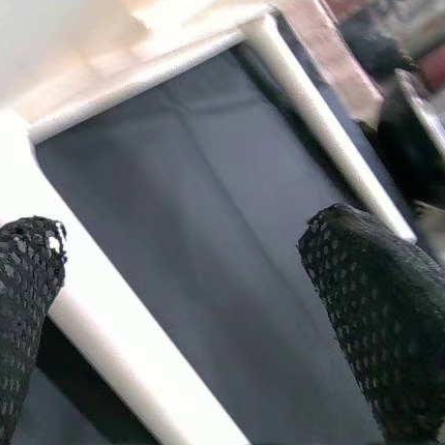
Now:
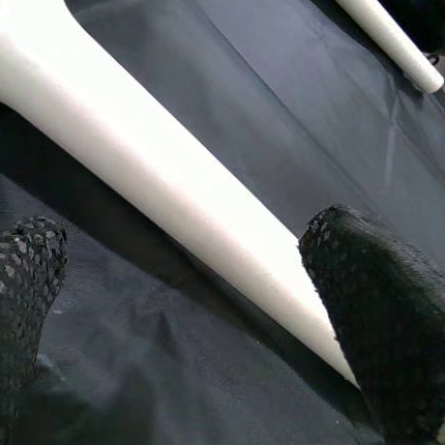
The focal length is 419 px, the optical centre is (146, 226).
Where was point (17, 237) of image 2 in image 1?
on the gripper
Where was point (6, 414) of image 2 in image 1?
on the gripper
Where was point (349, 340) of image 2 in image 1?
on the gripper
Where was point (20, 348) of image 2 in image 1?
on the gripper
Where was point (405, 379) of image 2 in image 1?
on the gripper
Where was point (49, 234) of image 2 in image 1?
on the gripper
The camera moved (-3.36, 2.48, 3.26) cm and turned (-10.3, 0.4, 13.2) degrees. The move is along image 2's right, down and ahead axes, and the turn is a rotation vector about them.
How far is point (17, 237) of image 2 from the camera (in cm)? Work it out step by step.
Same point in image 1: it moves with the camera, so can't triangulate
Depth by eye ≈ 8.4 cm
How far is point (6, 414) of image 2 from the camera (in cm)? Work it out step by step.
Same point in image 1: it moves with the camera, so can't triangulate
Depth by eye ≈ 6.9 cm
